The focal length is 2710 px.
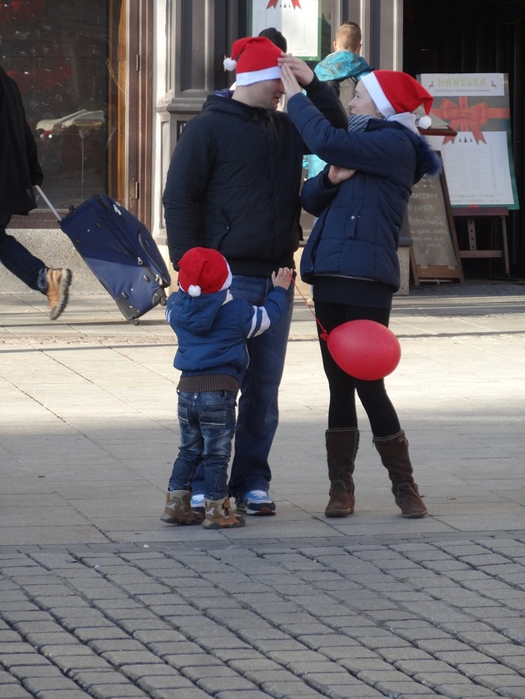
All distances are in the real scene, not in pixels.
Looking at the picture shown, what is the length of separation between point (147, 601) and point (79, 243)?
34.8 ft

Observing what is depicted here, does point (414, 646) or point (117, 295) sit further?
point (117, 295)

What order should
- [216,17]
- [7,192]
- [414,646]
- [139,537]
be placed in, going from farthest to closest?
[216,17] → [7,192] → [139,537] → [414,646]

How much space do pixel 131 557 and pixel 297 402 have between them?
5.75m

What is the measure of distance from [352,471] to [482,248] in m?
18.3

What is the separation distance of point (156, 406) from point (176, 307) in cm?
474

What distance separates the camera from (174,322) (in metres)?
9.91

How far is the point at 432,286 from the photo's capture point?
85.3 ft

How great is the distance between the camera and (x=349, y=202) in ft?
33.4

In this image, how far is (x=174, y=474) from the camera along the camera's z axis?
1022cm

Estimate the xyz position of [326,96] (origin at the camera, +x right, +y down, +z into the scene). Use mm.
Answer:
(245, -975, 10430)

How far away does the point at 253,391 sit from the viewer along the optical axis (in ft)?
34.8

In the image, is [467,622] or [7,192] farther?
[7,192]

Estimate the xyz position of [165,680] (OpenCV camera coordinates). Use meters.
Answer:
(-0.26, 0.88, 7.20)

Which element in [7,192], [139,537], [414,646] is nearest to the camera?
[414,646]

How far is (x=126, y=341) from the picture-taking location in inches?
744

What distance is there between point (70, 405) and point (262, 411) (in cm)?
406

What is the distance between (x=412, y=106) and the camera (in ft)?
33.9

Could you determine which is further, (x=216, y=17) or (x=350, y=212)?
(x=216, y=17)

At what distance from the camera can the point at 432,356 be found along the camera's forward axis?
18156 mm

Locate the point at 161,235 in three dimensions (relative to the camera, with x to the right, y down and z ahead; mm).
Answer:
(-880, -988, 23578)

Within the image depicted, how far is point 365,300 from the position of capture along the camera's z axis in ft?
33.6

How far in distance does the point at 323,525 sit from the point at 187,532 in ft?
1.85
